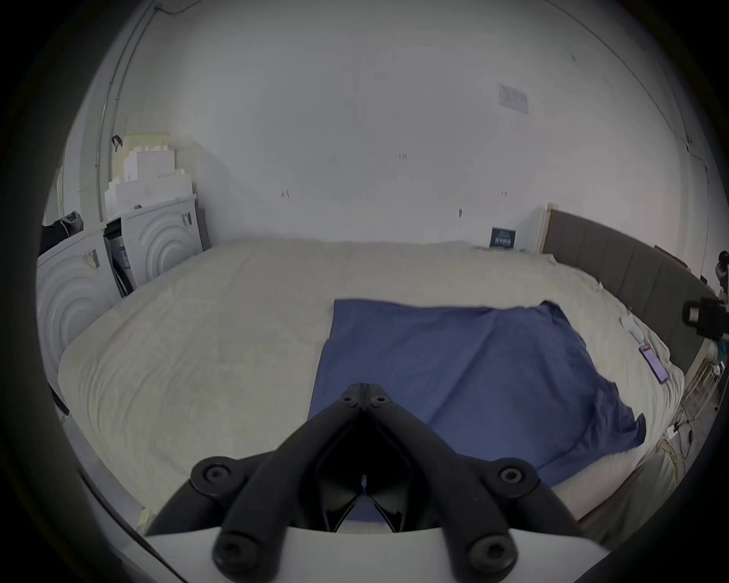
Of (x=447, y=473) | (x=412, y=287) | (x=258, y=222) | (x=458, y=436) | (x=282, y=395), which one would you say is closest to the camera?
(x=447, y=473)

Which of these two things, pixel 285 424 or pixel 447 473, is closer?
pixel 447 473

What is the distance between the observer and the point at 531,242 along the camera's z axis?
110.4 centimetres

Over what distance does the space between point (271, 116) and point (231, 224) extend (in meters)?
0.710

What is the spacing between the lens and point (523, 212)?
3.373ft

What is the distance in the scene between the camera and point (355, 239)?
1.185 meters

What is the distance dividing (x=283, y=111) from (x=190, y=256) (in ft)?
3.267

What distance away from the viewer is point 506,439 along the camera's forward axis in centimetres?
21.3

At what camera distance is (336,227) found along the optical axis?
1161 mm

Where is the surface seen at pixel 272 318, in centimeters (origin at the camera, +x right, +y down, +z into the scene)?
(-21.1, 6.0, 46.1)

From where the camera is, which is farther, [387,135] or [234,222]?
[234,222]

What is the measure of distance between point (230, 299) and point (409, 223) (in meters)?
0.948

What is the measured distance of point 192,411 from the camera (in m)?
0.232

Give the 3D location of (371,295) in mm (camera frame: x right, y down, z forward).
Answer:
(17, 10, 555)

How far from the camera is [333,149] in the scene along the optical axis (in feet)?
3.164

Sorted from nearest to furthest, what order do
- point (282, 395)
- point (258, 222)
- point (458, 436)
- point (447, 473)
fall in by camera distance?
point (447, 473) < point (458, 436) < point (282, 395) < point (258, 222)

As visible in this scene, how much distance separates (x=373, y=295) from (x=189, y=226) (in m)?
1.218

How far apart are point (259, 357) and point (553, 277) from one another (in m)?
1.057

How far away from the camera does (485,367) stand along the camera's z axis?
33.7 centimetres

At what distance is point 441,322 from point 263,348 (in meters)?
0.371

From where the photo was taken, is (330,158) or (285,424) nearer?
(285,424)

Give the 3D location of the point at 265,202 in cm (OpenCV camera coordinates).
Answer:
(-58.4, -52.6, 110.7)

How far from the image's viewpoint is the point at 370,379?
12.82 inches
